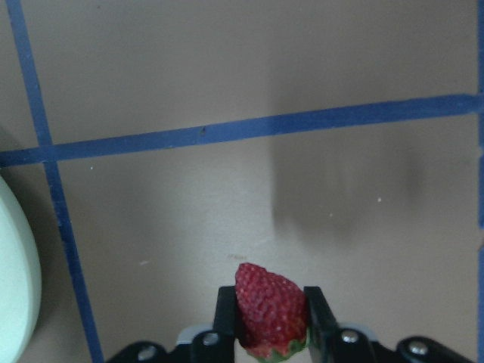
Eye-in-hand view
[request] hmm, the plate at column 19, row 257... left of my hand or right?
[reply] left
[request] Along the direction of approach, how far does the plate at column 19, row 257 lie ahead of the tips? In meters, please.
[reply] 0.056
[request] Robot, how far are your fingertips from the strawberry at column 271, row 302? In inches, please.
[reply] 1.1
